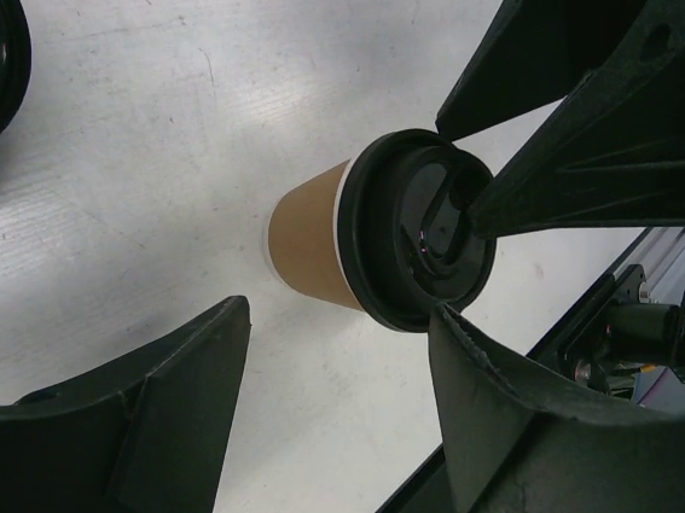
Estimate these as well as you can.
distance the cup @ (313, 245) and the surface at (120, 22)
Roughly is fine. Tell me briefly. Close to 14 centimetres.
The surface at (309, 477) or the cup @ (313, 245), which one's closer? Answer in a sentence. The cup @ (313, 245) is closest.
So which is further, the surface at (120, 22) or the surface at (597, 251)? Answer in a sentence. I think the surface at (597, 251).
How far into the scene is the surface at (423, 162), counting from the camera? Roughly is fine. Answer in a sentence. It's roughly 19 centimetres from the lens.
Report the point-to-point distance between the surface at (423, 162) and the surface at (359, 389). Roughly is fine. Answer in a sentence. My estimate is 17 centimetres.
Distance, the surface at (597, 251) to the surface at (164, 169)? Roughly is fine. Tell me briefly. 44 centimetres or so.
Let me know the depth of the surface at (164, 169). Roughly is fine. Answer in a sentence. The depth is 24 centimetres.
